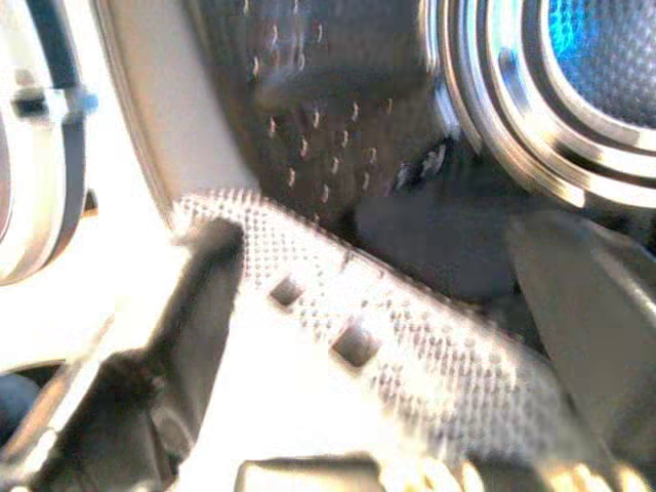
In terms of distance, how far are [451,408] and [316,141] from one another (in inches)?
13.01

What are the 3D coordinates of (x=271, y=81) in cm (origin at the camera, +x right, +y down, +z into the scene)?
(-4.9, -15.2, 41.2)

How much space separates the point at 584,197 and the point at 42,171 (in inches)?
21.98

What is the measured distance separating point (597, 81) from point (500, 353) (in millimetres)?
498

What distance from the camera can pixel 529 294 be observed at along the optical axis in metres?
0.098

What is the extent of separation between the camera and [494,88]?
0.561 meters

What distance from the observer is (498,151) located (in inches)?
22.60

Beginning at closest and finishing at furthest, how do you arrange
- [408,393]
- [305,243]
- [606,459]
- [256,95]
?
[606,459] → [408,393] → [305,243] → [256,95]

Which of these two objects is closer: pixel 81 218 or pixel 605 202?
pixel 81 218

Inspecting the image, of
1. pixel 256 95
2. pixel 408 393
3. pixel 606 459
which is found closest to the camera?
pixel 606 459

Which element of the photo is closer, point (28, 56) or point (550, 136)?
point (28, 56)

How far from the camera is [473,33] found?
0.547m

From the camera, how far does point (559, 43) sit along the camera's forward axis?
0.520 meters

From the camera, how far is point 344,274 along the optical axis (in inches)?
9.26

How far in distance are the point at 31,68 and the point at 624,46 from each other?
0.617 metres

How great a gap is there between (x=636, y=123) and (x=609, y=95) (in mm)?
50

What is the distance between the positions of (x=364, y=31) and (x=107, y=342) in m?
0.486

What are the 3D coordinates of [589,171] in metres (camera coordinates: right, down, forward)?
(0.335, -0.078, 0.506)

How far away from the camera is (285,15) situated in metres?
0.398

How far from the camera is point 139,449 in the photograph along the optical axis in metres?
0.062

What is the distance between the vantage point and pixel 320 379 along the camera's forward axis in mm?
195

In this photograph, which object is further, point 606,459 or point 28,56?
point 28,56

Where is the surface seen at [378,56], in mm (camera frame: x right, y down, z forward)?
(69, -210, 487)
